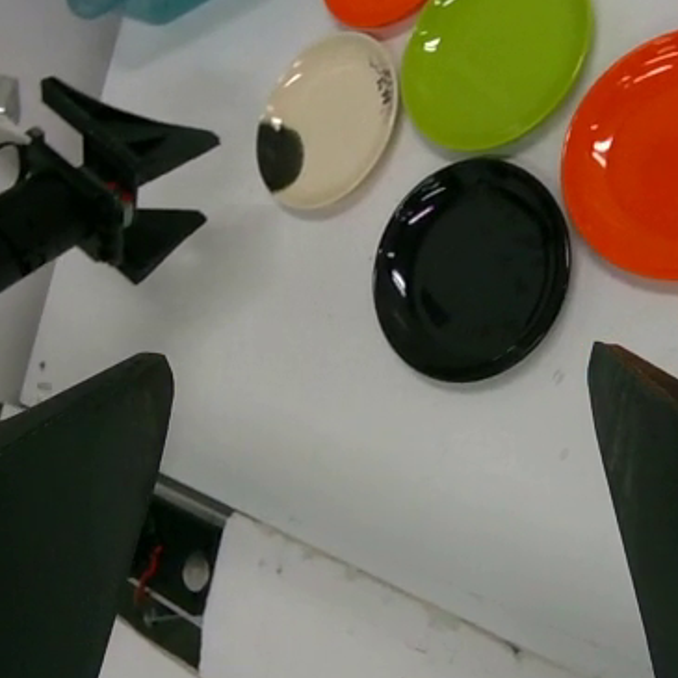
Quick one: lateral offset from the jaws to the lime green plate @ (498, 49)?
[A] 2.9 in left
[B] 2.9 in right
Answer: B
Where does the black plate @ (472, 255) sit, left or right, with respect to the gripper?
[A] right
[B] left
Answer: A
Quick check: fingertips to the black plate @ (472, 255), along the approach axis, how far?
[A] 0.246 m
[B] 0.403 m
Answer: A
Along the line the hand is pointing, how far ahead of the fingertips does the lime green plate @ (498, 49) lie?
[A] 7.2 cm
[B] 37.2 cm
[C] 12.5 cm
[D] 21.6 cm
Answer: B
